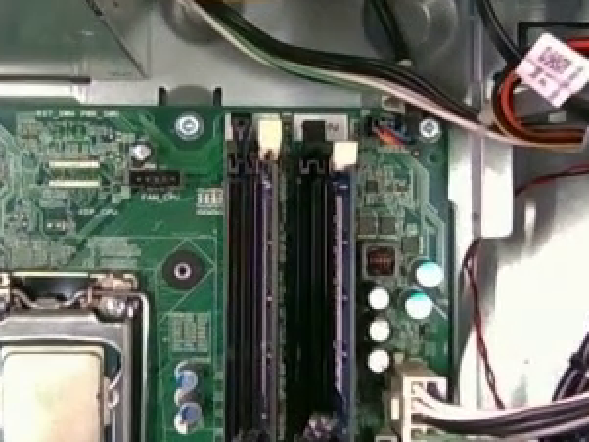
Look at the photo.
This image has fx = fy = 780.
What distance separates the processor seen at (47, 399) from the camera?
0.226 metres
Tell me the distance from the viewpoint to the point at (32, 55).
0.193 metres
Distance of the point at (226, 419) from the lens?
0.231 metres
